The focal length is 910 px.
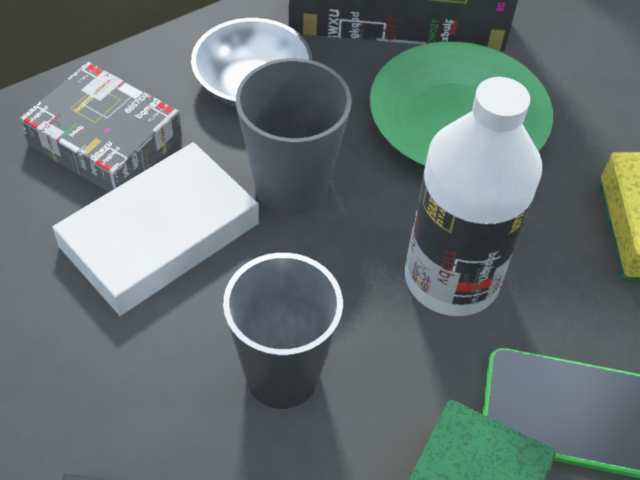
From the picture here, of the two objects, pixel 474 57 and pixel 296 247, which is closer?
pixel 296 247

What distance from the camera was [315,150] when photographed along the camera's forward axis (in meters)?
0.613

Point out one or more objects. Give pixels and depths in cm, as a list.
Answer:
- box (156, 227): 64.0 cm
- bottle (473, 202): 53.6 cm

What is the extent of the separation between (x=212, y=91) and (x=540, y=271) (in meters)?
0.285

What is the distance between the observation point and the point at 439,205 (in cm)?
55.6

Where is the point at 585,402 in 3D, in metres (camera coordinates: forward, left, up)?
(0.593, -0.172, -0.105)

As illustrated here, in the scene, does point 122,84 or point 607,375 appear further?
point 122,84

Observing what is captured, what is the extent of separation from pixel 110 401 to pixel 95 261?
9.7 centimetres

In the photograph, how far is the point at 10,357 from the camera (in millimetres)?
605

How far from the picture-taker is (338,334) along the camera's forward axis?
2.050 ft

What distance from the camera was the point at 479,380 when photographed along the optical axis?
608 mm

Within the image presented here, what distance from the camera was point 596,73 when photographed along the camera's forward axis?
78.5 centimetres

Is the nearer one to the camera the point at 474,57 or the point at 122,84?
the point at 122,84

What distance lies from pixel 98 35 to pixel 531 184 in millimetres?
678

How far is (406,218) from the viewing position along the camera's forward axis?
2.249 ft

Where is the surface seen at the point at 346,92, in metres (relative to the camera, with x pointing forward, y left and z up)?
(0.627, -0.018, 0.101)

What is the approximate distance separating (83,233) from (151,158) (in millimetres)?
93

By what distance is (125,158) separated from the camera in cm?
66.9
